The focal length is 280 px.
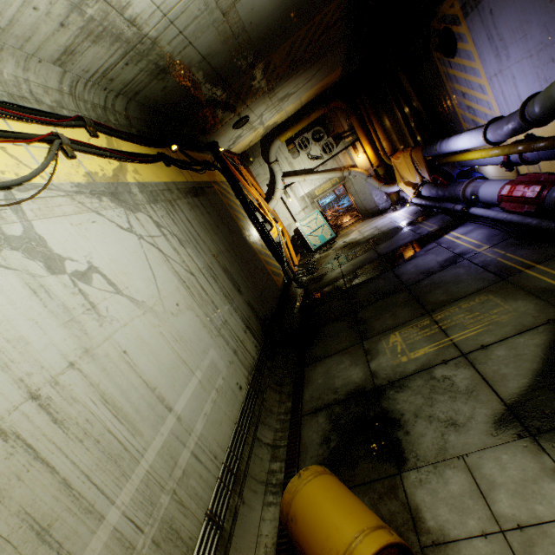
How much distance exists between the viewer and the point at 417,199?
12.8 meters

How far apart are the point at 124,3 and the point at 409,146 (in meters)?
14.9

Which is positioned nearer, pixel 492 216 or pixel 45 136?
pixel 45 136

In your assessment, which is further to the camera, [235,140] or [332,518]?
[235,140]

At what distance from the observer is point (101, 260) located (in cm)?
381

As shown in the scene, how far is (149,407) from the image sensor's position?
3.37 meters

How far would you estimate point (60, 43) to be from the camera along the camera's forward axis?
13.3ft

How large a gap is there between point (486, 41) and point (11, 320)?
425 inches

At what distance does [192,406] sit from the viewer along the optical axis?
13.0ft

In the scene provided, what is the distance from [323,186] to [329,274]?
7181 mm

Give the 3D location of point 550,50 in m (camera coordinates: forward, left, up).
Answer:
(5.57, -5.48, 4.56)

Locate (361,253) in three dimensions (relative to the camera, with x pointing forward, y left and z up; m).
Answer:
(11.61, -3.50, 1.00)

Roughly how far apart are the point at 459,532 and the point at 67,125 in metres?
7.33

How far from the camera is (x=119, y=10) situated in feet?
13.6

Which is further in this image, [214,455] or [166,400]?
[214,455]

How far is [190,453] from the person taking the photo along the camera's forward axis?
11.6ft

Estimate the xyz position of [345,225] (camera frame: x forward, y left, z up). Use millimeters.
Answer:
(17594, -4316, 3271)

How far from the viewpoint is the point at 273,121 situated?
14.4 meters

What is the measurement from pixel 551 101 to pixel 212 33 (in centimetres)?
640

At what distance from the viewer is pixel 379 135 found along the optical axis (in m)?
14.6

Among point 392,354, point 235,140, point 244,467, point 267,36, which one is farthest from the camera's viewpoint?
point 235,140

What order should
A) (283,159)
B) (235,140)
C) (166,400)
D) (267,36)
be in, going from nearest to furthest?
1. (166,400)
2. (267,36)
3. (235,140)
4. (283,159)

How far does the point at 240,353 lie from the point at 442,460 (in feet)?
12.2
